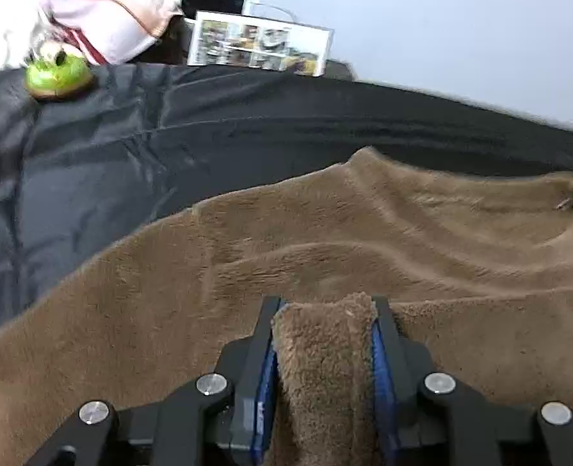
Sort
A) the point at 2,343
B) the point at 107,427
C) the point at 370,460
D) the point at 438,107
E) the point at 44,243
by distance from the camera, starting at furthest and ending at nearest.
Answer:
the point at 438,107 > the point at 44,243 > the point at 2,343 > the point at 370,460 > the point at 107,427

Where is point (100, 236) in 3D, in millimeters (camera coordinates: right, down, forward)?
(-102, 3, 199)

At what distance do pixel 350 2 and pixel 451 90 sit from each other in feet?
1.139

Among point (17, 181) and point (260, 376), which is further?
point (17, 181)

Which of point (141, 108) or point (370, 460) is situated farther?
point (141, 108)

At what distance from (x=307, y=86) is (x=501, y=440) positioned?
0.306 m

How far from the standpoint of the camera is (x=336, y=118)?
291 mm

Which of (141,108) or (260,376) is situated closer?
(260,376)

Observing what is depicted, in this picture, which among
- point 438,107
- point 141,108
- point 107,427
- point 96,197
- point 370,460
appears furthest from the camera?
point 438,107

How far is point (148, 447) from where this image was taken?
0.070m

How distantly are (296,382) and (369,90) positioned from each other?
28.8 centimetres

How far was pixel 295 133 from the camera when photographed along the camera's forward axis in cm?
27.3

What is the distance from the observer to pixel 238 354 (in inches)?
3.82

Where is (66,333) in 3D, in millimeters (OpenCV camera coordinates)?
(-83, 38, 128)

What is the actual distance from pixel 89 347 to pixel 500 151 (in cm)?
31.0

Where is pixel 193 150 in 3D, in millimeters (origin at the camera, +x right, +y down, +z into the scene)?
(-62, -53, 253)

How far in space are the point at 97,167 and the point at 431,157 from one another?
23.2 centimetres

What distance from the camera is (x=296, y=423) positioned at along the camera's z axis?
0.309 feet

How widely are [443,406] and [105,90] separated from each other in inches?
13.08

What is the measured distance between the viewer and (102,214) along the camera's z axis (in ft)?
0.686

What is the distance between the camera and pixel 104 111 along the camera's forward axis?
0.276 m

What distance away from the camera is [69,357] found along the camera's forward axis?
0.124m

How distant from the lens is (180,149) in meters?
0.252
